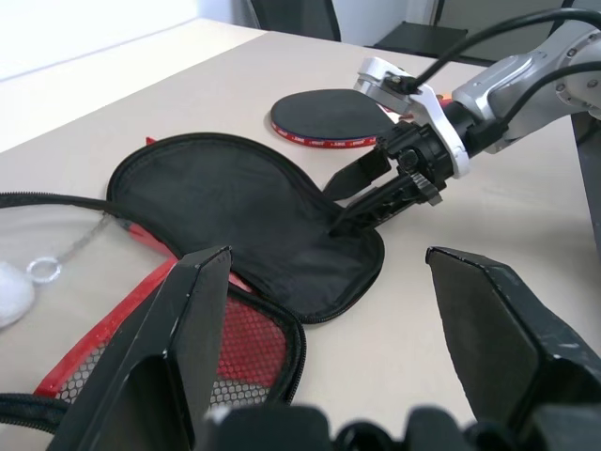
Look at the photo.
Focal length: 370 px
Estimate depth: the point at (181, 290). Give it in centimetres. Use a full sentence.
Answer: Along the camera's viewing axis, the point at (181, 290) is 7.0cm out.
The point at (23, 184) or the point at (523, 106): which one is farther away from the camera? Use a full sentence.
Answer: Of the two, the point at (23, 184) and the point at (523, 106), the farther is the point at (23, 184).
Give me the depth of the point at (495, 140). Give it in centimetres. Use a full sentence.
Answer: The distance from the camera to the point at (495, 140) is 28.3cm.
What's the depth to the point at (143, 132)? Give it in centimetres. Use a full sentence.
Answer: By my estimate, the point at (143, 132) is 45.8cm from the camera.
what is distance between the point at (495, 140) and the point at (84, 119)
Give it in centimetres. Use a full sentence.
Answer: A straight line from the point at (495, 140) to the point at (84, 119) would be 48.6cm long.
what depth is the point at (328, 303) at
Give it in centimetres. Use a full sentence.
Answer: Along the camera's viewing axis, the point at (328, 303) is 26.5cm out.
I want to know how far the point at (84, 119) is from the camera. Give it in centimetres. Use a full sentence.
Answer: The distance between the camera and the point at (84, 119) comes out to 48.3cm.
